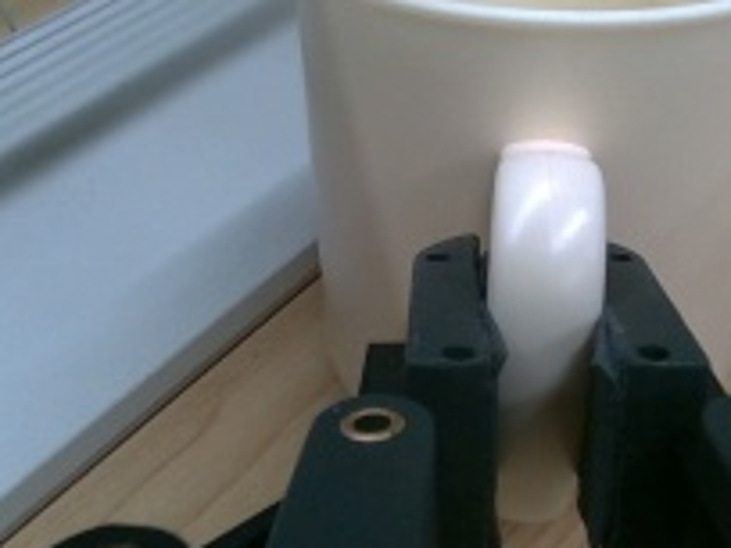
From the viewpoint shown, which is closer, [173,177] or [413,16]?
[413,16]

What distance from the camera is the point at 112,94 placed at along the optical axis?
245mm

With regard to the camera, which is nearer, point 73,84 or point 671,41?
point 671,41

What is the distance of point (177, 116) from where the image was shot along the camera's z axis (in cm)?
23.4

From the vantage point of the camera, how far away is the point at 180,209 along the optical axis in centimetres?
20.9

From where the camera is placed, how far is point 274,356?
0.639ft

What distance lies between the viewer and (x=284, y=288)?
0.646ft

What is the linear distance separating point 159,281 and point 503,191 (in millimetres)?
124

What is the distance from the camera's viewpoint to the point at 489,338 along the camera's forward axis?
0.082 metres

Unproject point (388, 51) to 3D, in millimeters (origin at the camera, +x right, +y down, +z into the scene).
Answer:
(3, -27, 95)

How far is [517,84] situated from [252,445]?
0.383 ft

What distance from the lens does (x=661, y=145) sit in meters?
0.096

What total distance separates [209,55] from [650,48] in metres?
0.190

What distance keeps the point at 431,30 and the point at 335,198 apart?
54mm

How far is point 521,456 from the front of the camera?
9.6cm

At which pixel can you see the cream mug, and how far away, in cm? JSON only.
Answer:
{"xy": [560, 98], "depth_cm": 9.1}

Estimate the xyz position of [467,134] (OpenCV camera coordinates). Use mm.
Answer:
(13, -18, 98)

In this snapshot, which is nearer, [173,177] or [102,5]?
[173,177]
